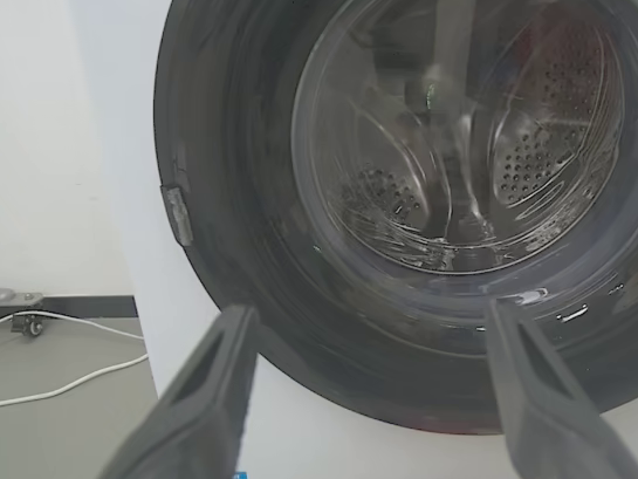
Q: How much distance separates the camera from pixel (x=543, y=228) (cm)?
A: ~52.0 cm
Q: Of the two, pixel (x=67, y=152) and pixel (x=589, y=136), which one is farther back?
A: pixel (x=67, y=152)
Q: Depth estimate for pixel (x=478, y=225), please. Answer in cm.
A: ~52.5 cm
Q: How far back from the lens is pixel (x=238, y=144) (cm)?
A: ~45.2 cm
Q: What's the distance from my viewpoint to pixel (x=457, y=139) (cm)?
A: ~49.5 cm
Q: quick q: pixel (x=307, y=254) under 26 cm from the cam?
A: no
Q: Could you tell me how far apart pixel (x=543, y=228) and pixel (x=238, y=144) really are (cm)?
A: ~28.5 cm
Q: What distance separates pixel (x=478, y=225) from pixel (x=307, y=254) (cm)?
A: ~16.3 cm
